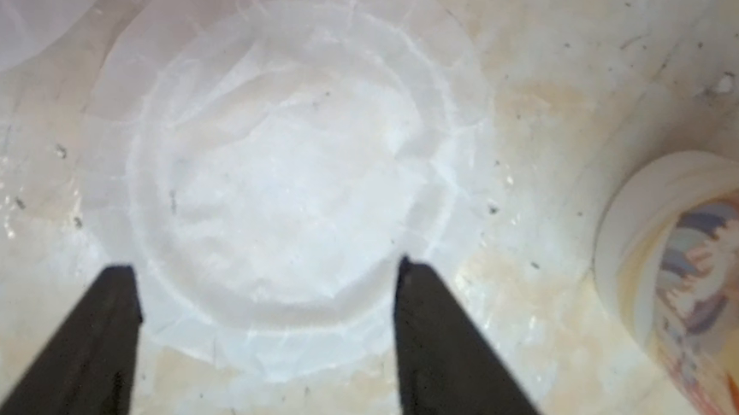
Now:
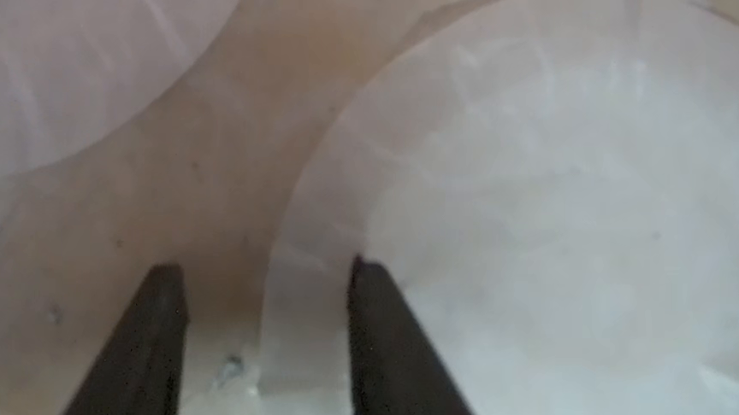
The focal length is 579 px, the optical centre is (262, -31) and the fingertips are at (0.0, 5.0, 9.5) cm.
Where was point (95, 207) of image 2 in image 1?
[73, 79]
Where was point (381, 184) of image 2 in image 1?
[254, 35]
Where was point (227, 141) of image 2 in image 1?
[147, 22]
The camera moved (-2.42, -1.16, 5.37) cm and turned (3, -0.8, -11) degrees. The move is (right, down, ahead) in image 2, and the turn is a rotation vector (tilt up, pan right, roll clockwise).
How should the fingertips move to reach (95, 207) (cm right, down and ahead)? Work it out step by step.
In image 1: (73, 79)
Lens distortion: small
Corrected for the turn = (73, 79) rotated by (-3, 0.8, 11) degrees = (60, 72)
Parallax in y = 72 - 207 = -135 px
Pixels from centre = 72 - (-31) = 103 px
Depth = (focal length × move down - pixels from centre × move ahead) / parallax = (579 × (-1.16) - 103 × 5.37) / (-135) = (-671.64 - 553.11) / (-135) = -1224.75 / (-135) = 9.1 cm
Right of the camera ≈ -2.6 cm
Down from the camera ≈ 3.5 cm
Offset = (right, down, depth) - fingertips = (-2.6, 3.5, 9.1) - (0.0, 5.0, 9.5) = (-2.6, -1.5, -0.4) cm
Between the fingers? maybe
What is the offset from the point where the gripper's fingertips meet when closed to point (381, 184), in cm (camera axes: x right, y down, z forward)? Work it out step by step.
In image 1: (254, 35)
Lens distortion: small
Corrected for the turn = (254, 35) rotated by (-3, 0.8, 11) degrees = (247, 64)
Parallax in x = 247 - 381 = -134 px
Pixels from centre = 247 - 262 = -15 px
Depth = (focal length × move right - pixels from centre × move ahead) / parallax = (579 × (-2.42) - (-15) × 5.37) / (-134) = (-1401.18 - (-80.55)) / (-134) = -1320.63 / (-134) = 9.9 cm
Right of the camera ≈ 2.0 cm
Down from the camera ≈ 3.4 cm
Offset = (right, down, depth) - fingertips = (2.0, 3.4, 9.9) - (0.0, 5.0, 9.5) = (2.0, -1.6, 0.4) cm
Between the fingers? maybe
